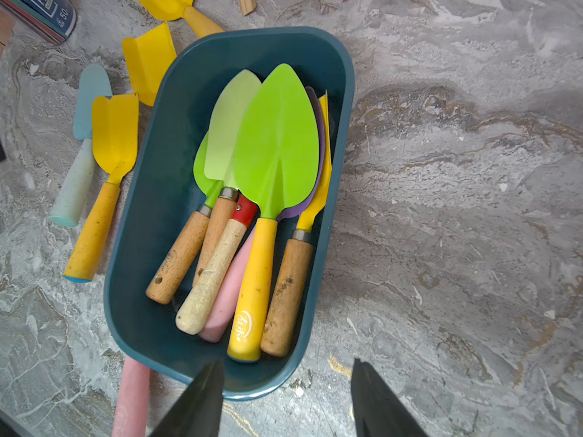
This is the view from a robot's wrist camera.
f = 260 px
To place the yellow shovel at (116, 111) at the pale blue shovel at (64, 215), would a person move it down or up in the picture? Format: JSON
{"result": "down"}

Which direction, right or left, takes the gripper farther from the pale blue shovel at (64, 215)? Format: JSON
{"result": "right"}

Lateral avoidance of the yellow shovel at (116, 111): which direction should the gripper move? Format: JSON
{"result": "right"}

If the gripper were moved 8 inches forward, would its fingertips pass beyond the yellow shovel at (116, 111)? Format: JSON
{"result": false}

